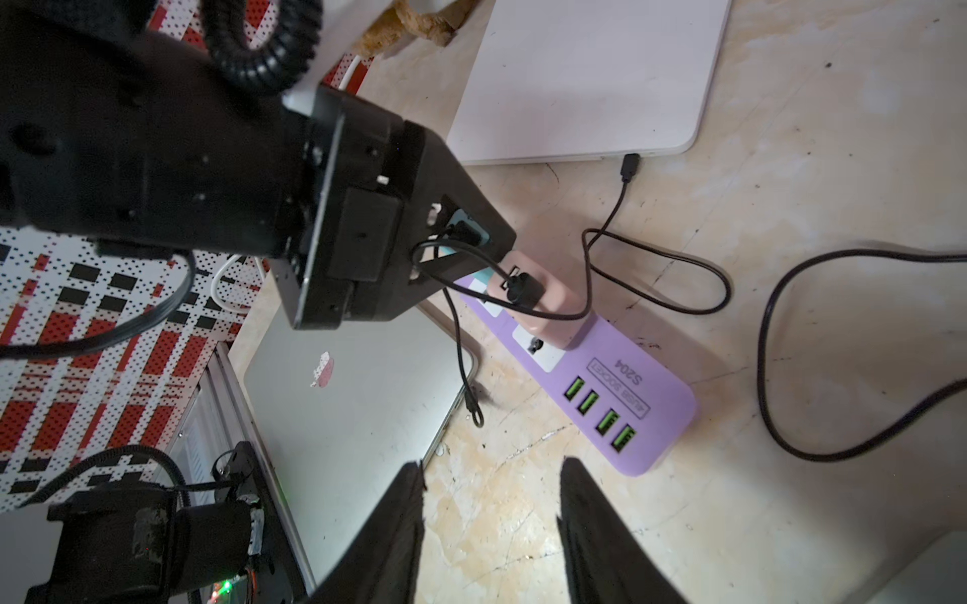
Distance from the claw tips to the silver laptop at 356,408 is estimated at 23.7 centimetres.
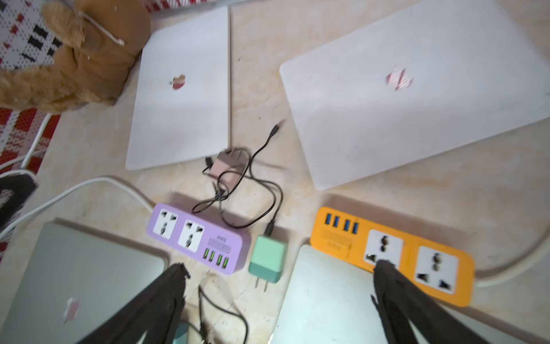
Distance from the claw tips to the pink charger at 227,166 is estimated at 21.6 centimetres.
